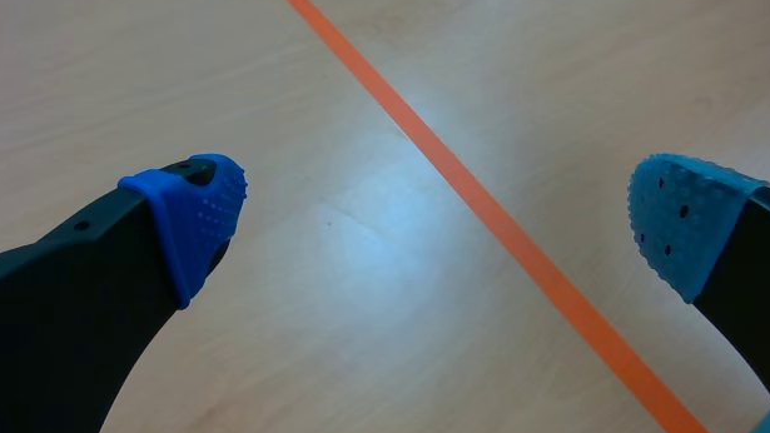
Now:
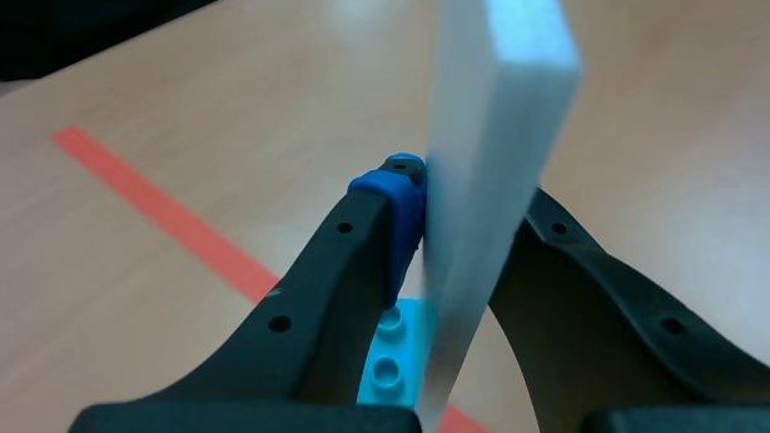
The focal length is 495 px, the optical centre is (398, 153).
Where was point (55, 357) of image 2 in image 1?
[221, 65]
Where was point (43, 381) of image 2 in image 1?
[214, 75]
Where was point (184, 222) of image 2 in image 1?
[303, 14]
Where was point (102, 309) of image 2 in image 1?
[248, 49]
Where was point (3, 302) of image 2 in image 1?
[192, 31]
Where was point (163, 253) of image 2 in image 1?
[288, 28]
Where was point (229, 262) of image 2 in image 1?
[328, 43]
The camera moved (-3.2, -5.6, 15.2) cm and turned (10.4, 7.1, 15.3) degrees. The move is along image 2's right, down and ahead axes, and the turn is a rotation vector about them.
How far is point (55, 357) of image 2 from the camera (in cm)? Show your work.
Same point in image 1: (221, 65)
Lens distortion: small
Corrected for the turn = (221, 65) rotated by (-10.4, -7.1, -15.3) degrees = (144, 213)
Shift in y = 213 - 357 = -144 px
Pixels from centre = 213 - 153 = 60 px
Depth = (focal length × move down - pixels from centre × move ahead) / shift = (495 × (-5.6) - 60 × 15.2) / (-144) = (-2772 - 912) / (-144) = -3684 / (-144) = 25.6 cm
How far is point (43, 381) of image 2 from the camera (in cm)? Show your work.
Same point in image 1: (214, 75)
Lens distortion: small
Corrected for the turn = (214, 75) rotated by (-10.4, -7.1, -15.3) degrees = (139, 225)
Shift in y = 225 - 381 = -156 px
Pixels from centre = 225 - 153 = 72 px
Depth = (focal length × move down - pixels from centre × move ahead) / shift = (495 × (-5.6) - 72 × 15.2) / (-156) = (-2772 - 1094.4) / (-156) = -3866.4 / (-156) = 24.8 cm
